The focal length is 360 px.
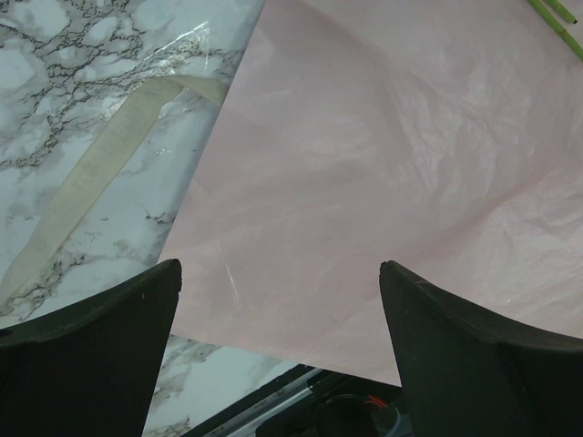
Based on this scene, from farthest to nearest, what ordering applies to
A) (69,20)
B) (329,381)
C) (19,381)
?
1. (329,381)
2. (69,20)
3. (19,381)

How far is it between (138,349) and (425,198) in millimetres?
275

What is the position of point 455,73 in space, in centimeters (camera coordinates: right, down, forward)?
(12.7, -11.7, 27.6)

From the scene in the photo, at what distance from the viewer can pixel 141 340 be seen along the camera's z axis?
0.369ft

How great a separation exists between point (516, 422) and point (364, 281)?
0.287 m

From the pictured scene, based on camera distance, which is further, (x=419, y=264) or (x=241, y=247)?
(x=419, y=264)

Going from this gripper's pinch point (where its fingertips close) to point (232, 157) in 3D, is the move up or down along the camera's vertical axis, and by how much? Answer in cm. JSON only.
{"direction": "up", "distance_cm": 6.9}

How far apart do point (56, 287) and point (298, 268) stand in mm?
208

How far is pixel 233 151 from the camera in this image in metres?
0.274

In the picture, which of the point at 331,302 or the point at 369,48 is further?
the point at 331,302

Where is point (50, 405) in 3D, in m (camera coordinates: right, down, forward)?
(-0.049, 0.037, 0.071)

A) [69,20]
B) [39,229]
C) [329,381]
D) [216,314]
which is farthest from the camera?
[329,381]

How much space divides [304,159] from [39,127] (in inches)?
7.52

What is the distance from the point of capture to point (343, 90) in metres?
0.268

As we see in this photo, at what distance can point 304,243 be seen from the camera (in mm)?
319

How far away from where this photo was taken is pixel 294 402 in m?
0.410

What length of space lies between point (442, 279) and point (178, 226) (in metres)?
0.260

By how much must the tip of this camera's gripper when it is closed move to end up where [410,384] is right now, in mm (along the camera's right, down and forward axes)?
(44, 33, -36)

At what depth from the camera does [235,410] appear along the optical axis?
15.62 inches

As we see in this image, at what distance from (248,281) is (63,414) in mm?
251

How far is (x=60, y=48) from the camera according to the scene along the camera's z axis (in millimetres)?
229

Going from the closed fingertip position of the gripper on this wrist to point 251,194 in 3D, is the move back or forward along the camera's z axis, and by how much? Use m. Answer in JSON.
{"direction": "forward", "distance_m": 0.142}

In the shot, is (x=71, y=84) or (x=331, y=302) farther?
(x=331, y=302)

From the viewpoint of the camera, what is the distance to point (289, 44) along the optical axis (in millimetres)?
249

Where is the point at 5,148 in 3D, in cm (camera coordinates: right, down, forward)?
(-20.3, -5.2, 24.8)

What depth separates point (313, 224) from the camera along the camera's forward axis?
313 mm

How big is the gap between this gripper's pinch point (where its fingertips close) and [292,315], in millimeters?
214
